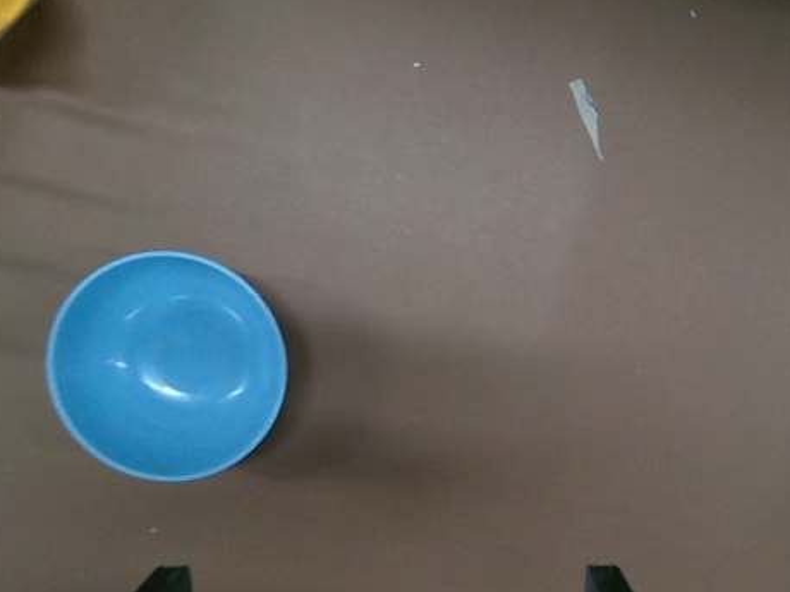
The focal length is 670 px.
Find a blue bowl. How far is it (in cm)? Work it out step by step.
Position in the image: (165, 354)
Edge pixels: (47, 365), (285, 365)
Span in the image = 285 - 47 = 238 px
Actual span: about 13.3 cm
Distance from the camera = focal length * actual span / span in the image = 670 * 13.3 / 238 = 37.4 cm
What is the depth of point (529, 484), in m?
0.459
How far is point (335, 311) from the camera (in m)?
0.436
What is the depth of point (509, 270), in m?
0.441
